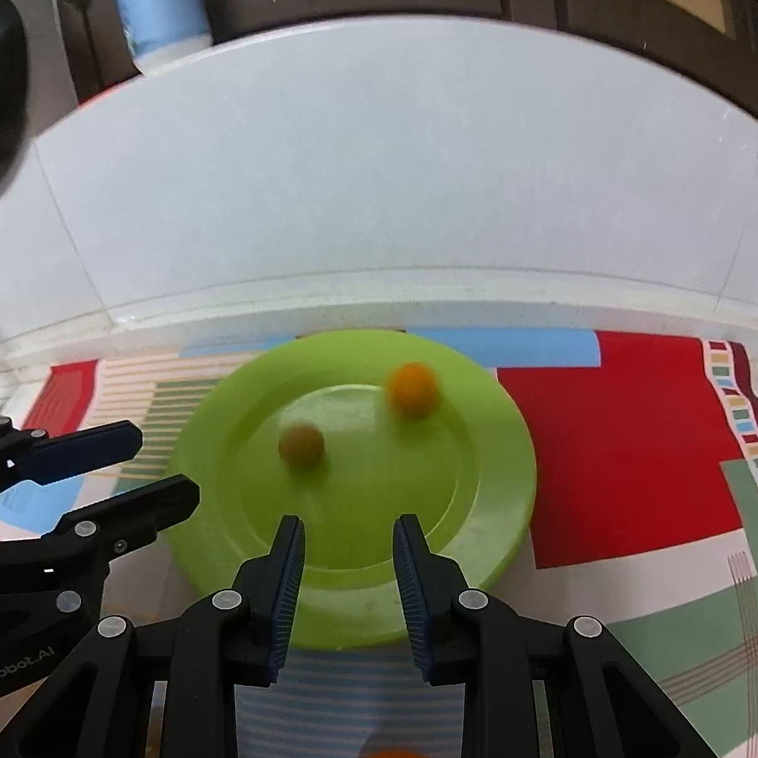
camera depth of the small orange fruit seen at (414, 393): 0.24 metres
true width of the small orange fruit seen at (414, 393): 0.03 metres
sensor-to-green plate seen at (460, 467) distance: 0.22 metres
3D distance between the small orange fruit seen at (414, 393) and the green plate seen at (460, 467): 0.05 metres
